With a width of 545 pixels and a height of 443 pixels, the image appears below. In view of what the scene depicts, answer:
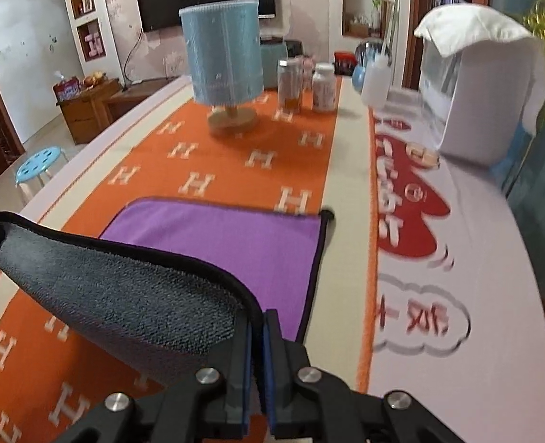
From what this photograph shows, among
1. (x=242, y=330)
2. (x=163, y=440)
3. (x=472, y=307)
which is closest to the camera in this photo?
(x=163, y=440)

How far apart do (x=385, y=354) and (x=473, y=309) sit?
0.13m

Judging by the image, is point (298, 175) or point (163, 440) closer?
point (163, 440)

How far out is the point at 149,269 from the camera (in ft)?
0.46

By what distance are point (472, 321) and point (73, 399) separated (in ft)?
1.39

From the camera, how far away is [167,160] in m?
0.48

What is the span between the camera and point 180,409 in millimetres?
57

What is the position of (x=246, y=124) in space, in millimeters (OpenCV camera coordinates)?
(-47, -183, 532)

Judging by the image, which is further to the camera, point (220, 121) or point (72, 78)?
point (72, 78)

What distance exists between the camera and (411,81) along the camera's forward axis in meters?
1.29

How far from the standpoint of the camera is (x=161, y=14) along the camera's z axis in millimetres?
1736

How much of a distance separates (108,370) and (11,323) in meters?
0.18

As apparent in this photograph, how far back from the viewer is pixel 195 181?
1.413 feet

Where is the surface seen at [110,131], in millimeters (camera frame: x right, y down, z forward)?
(-384, -224, 605)

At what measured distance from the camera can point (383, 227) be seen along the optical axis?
0.35 meters

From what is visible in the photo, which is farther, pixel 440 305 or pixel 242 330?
pixel 440 305

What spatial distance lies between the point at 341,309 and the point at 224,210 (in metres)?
0.19

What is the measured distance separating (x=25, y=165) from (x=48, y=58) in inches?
100.19

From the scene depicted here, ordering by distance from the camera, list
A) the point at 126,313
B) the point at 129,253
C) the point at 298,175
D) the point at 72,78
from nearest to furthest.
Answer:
the point at 126,313, the point at 129,253, the point at 298,175, the point at 72,78

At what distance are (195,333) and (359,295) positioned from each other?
0.21 meters

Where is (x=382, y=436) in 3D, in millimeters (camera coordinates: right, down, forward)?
(28, 53, 55)

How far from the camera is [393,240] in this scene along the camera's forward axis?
337 mm

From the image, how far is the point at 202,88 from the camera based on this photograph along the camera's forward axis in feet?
1.50
